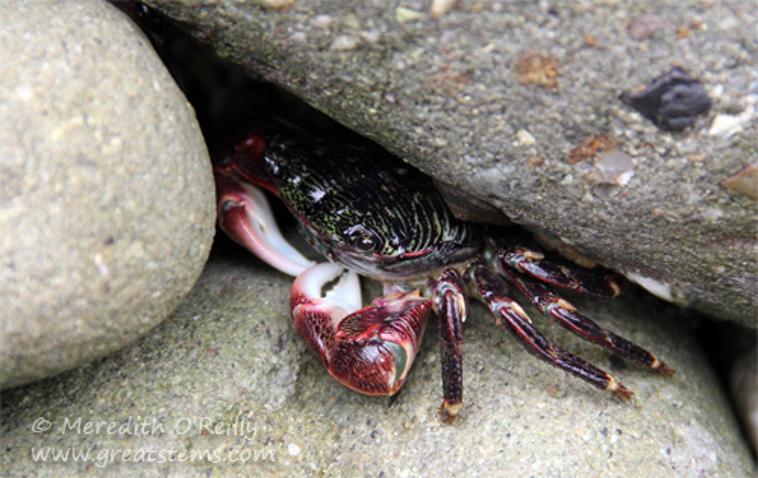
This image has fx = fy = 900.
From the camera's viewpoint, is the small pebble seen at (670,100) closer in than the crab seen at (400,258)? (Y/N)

Y

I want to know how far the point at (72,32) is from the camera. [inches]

5.4

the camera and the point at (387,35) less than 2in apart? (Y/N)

N

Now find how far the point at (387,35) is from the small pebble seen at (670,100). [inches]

1.7

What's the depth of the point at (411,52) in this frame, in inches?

5.4

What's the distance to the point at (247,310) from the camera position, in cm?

17.2

